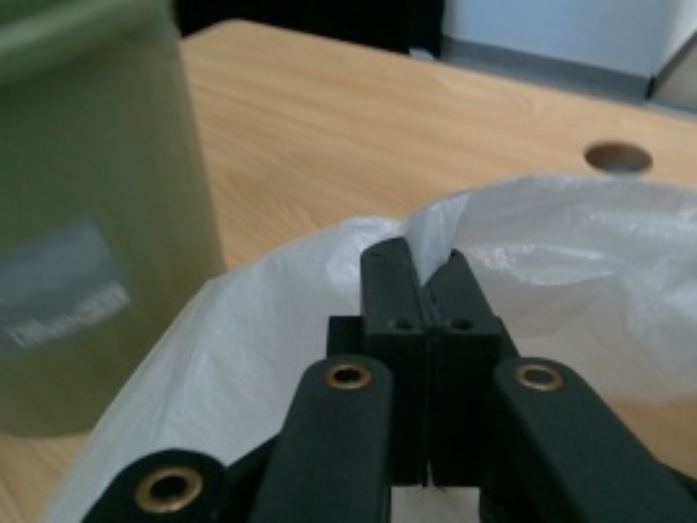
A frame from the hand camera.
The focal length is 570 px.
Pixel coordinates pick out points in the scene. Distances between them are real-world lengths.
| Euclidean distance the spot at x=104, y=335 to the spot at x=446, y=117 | 0.35 meters |
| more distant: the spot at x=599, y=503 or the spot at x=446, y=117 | the spot at x=446, y=117 |
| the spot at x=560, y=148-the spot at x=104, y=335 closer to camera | the spot at x=104, y=335 |
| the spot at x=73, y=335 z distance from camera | 0.25 meters |
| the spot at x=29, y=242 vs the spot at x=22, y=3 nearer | the spot at x=29, y=242 |
